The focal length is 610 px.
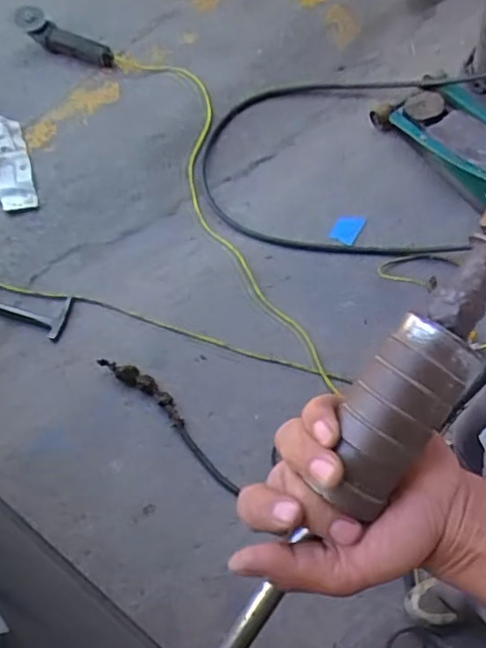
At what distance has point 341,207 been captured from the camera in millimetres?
1587

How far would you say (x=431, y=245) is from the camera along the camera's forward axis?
148.3 cm

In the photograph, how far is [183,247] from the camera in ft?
5.417

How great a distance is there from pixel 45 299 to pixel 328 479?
146.3 cm

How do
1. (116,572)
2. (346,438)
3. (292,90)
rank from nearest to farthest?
(346,438)
(116,572)
(292,90)

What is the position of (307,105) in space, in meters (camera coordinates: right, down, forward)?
(0.202, -0.624, 1.828)

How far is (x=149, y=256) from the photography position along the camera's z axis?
1.648m

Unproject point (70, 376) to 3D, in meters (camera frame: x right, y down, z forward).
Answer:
(-0.392, 0.135, 1.507)

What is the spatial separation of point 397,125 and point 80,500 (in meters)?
1.234

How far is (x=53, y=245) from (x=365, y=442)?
1.529 meters

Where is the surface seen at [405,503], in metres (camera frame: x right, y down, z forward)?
(0.083, 0.092, 0.292)

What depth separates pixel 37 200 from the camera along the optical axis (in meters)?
1.731

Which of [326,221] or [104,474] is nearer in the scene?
[104,474]

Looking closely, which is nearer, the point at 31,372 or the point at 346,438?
the point at 346,438

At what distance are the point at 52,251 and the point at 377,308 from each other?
85.1 centimetres

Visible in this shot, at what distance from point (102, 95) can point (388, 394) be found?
1771mm

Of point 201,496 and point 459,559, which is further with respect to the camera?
point 201,496

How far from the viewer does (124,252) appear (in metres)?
1.667

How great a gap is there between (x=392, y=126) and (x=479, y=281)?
148.3cm

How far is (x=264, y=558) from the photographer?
0.916 feet

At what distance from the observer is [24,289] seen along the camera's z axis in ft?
5.435

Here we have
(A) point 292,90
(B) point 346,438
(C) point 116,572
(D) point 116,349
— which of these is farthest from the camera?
(A) point 292,90

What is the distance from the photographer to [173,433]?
4.636 feet
